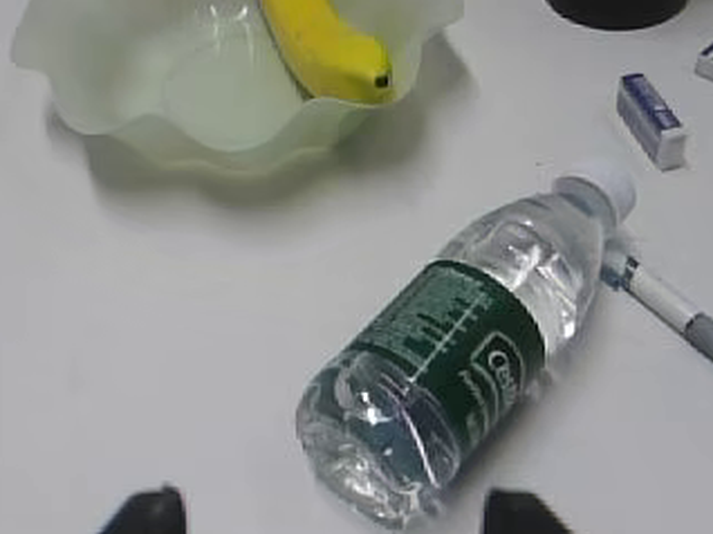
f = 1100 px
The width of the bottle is 2.3 in.
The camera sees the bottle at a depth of 14.4 in.
